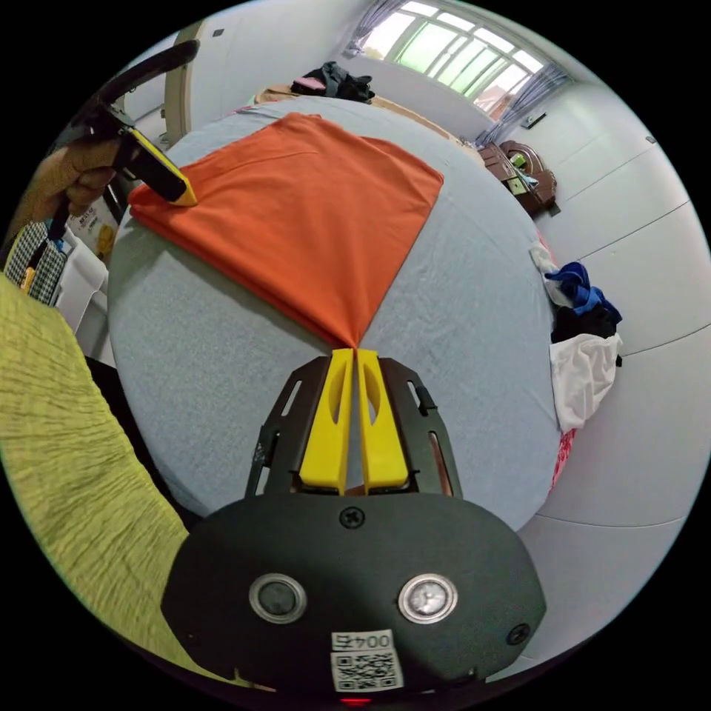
How much distance separates the camera from the spot at 191,290?
Answer:
212 mm.
Which of the spot at 477,378 and the spot at 309,198 is at the greater distance from the camera?
Answer:
The spot at 477,378.
So is the spot at 422,198 further from the camera than 240 mm, would you say?
Answer:
Yes.
How far does the camera sit from the spot at 518,392?
Answer:
414 mm.
distance from camera to the spot at 174,324?
Answer:
198 mm.
